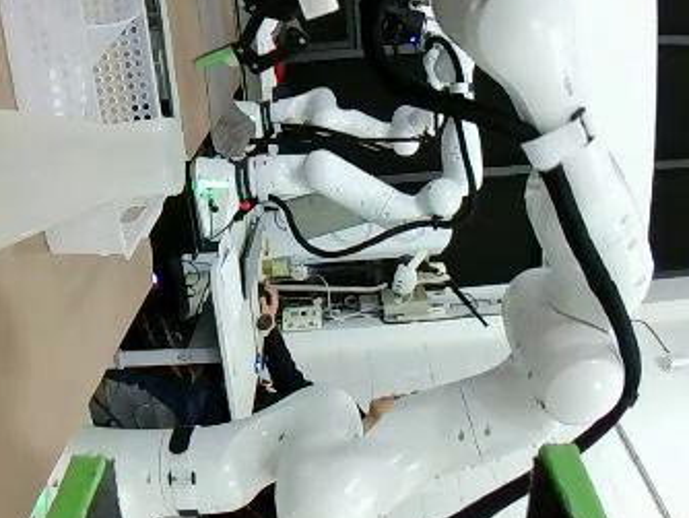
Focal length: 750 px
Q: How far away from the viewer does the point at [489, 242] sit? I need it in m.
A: about 5.01 m
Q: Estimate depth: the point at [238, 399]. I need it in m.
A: about 2.18 m
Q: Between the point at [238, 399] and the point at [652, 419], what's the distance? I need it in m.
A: about 2.70 m
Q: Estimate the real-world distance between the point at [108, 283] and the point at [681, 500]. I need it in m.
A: about 3.38 m
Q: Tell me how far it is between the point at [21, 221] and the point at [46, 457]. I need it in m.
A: about 0.24 m
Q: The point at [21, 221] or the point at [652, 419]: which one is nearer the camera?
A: the point at [21, 221]
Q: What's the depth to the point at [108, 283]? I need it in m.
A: about 0.78 m
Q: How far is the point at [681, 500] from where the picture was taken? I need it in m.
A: about 3.30 m
